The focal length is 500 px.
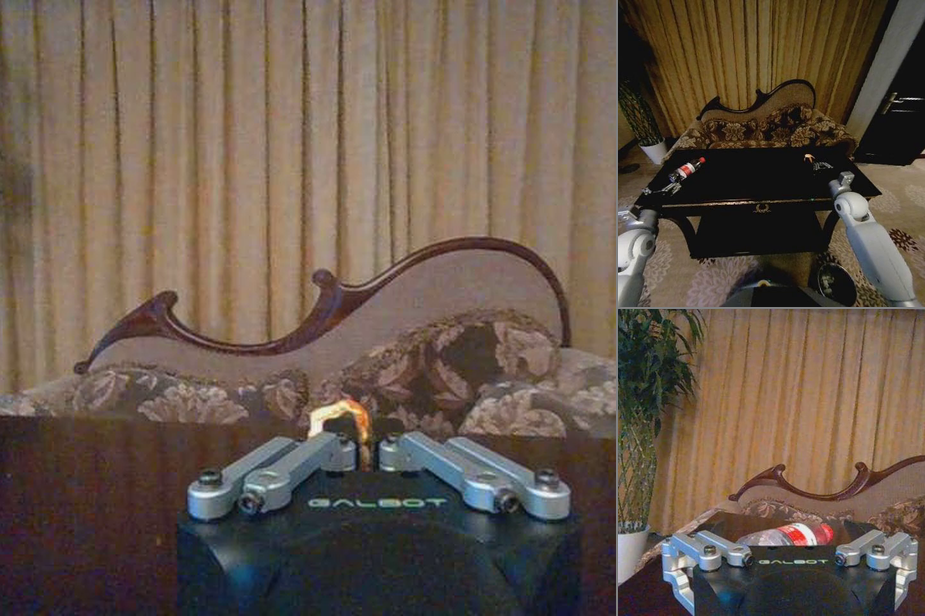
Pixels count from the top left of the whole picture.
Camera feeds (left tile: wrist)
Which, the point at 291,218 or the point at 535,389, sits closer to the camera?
the point at 535,389

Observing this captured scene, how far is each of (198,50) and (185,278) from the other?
1007 millimetres

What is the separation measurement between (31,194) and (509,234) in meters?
2.159

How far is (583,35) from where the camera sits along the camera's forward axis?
1999 millimetres

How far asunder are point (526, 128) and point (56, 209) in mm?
2126

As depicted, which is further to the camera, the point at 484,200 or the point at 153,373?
the point at 484,200

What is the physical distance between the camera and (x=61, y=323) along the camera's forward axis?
2.418 metres

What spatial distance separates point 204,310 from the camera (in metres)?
2.292

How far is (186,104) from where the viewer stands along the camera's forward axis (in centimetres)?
223.7

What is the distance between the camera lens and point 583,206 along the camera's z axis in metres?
2.034

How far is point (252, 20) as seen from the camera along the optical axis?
217.4 cm

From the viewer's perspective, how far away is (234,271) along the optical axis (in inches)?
89.10

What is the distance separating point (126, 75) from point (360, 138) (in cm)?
109.8

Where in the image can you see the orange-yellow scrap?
[359, 416]

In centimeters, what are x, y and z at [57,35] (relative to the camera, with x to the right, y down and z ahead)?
(-112.8, -123.1, 231.9)

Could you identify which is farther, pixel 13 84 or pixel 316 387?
pixel 13 84

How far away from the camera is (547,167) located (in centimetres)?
204.9

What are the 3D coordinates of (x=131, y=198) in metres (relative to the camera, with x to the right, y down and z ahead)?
(-0.794, -0.497, 2.314)
